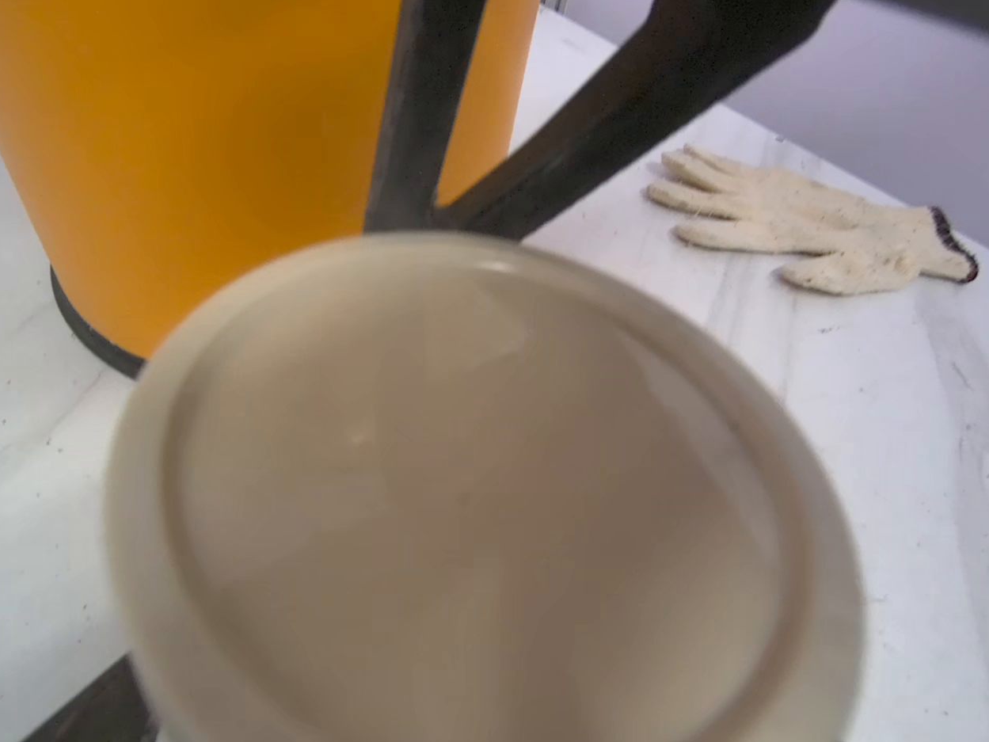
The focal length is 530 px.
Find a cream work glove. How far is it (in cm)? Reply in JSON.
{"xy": [773, 211], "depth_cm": 38.6}
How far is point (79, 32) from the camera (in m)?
0.14
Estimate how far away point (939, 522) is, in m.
0.24
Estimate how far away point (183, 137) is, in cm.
15.8
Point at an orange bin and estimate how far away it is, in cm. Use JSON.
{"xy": [171, 46], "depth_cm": 14.0}
